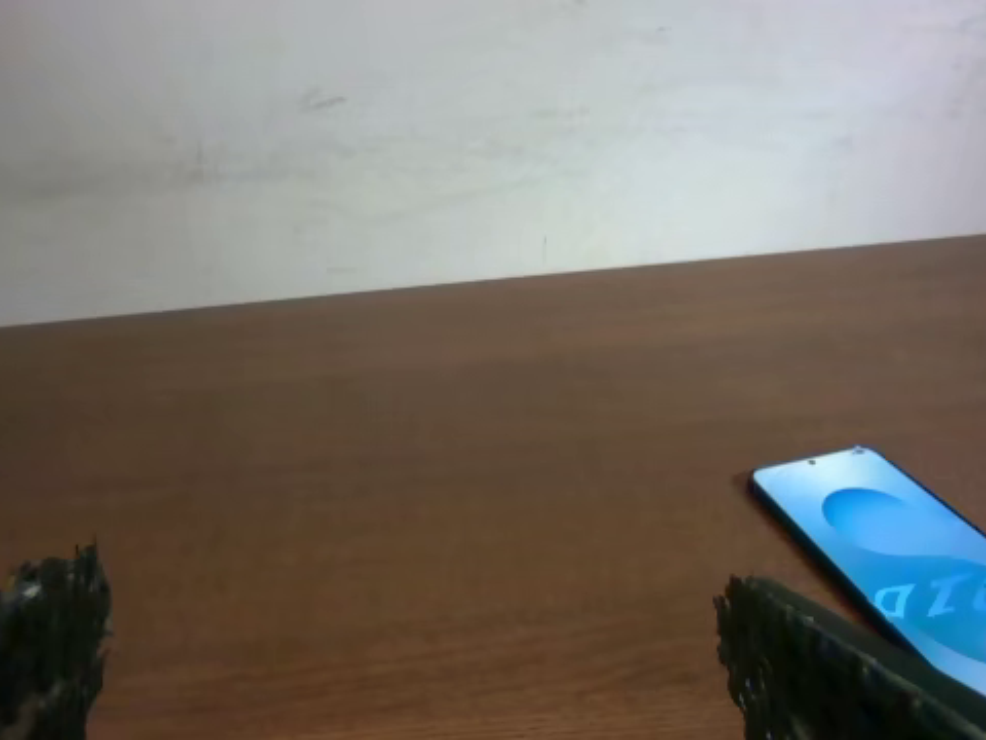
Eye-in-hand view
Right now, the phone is 29 cm from the gripper tips.
